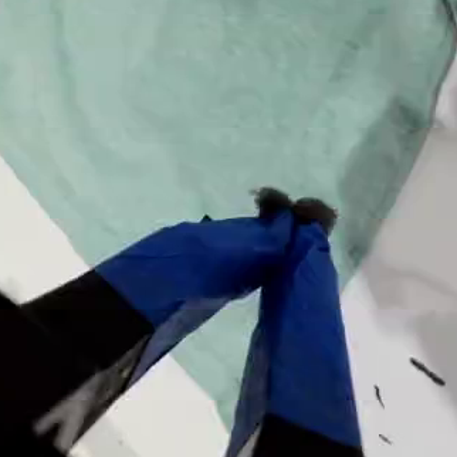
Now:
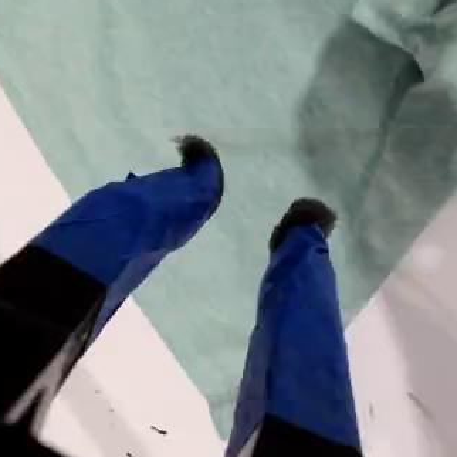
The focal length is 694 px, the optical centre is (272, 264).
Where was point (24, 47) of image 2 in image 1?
[13, 117]
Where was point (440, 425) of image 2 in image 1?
[450, 395]
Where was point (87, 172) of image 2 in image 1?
[77, 218]
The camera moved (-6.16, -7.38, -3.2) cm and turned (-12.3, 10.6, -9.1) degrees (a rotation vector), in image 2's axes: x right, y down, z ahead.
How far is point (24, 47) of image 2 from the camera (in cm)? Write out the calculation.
In image 1: (13, 117)
Lens distortion: small
Corrected for the turn = (13, 117) rotated by (12.3, -10.6, 9.1) degrees = (-131, -131)
Parallax in y = -131 - 47 = -178 px
Pixels from centre = -131 - 264 = -395 px
Depth = (focal length · move down - pixels from centre · move ahead) / parallax = (694 · (-7.38) - (-395) · (-3.2)) / (-178) = (-5121.72 - 1264) / (-178) = -6385.72 / (-178) = 35.9 cm
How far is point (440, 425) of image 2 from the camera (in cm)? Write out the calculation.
In image 1: (450, 395)
Lens distortion: small
Corrected for the turn = (450, 395) rotated by (12.3, -10.6, 9.1) degrees = (306, 258)
Parallax in y = 258 - 425 = -167 px
Pixels from centre = 258 - 264 = -6 px
Depth = (focal length · move down - pixels from centre · move ahead) / parallax = (694 · (-7.38) - (-6) · (-3.2)) / (-167) = (-5121.72 - 19.2) / (-167) = -5140.92 / (-167) = 30.8 cm
